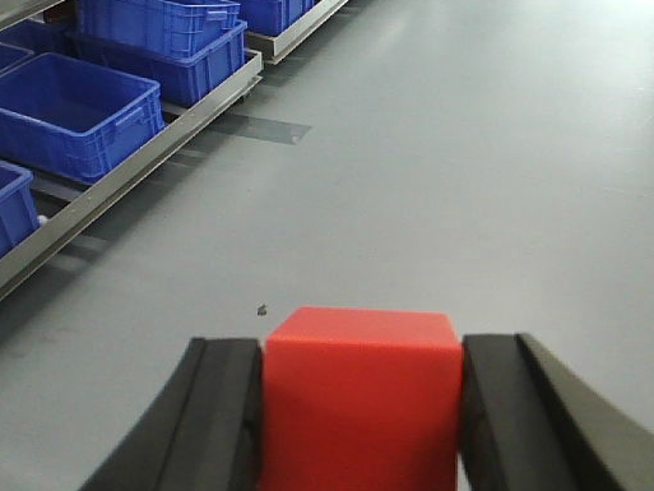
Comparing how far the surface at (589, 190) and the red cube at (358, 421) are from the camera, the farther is the surface at (589, 190).
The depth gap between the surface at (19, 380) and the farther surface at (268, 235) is 28 cm.
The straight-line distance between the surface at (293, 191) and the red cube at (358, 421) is 185 cm.
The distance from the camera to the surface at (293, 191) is 195 cm.
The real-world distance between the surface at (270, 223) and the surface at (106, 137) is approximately 50 cm.
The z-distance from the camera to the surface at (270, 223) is 184 cm.
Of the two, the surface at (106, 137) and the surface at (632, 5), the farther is the surface at (632, 5).
